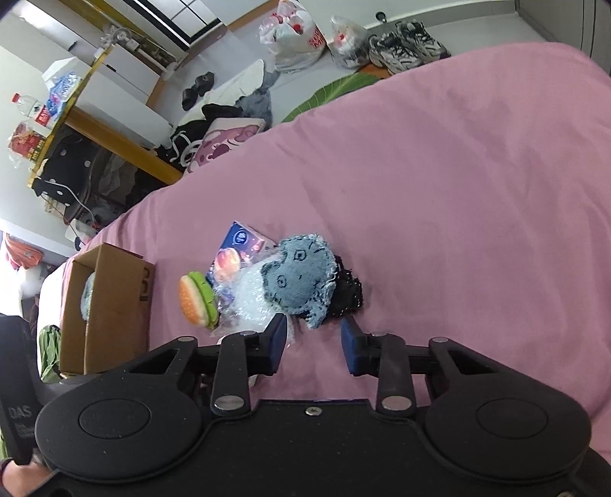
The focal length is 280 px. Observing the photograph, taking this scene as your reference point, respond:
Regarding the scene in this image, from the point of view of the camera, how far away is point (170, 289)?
0.338 m

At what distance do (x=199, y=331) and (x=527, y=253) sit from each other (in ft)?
1.028

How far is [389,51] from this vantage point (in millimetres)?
783

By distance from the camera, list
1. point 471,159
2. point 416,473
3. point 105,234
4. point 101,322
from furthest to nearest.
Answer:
point 105,234 → point 101,322 → point 471,159 → point 416,473

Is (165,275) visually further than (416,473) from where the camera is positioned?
Yes

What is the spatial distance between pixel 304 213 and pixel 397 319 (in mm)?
130

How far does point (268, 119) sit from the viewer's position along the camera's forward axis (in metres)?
1.085

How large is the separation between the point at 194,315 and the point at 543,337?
0.973 feet

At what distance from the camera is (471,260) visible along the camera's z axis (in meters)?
0.175

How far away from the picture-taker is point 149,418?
0.045 m

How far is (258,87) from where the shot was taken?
1.218 metres

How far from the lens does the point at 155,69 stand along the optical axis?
211.8 centimetres

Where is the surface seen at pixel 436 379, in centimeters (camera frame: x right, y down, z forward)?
(3.7, 3.8, 7.4)

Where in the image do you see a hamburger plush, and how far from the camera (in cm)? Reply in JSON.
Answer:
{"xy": [196, 293], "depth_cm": 26.3}

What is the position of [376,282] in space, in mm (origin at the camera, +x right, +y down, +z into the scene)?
(47, 22, 210)

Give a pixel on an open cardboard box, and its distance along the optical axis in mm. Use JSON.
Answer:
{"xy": [107, 306], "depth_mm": 294}

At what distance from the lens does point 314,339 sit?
0.726 feet

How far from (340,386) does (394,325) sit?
61 mm

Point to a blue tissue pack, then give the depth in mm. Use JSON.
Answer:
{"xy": [238, 250], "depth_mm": 272}

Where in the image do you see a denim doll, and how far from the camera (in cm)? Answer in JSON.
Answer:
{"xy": [299, 279], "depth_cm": 20.9}

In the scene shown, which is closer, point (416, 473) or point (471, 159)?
point (416, 473)
